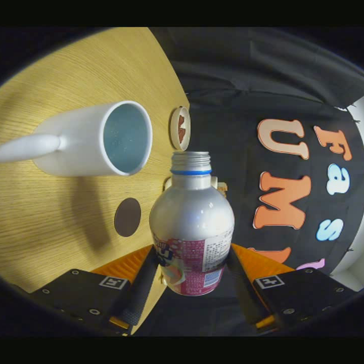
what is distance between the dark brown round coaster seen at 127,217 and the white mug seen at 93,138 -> Approximately 26 centimetres
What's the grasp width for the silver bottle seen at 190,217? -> Approximately 6 centimetres
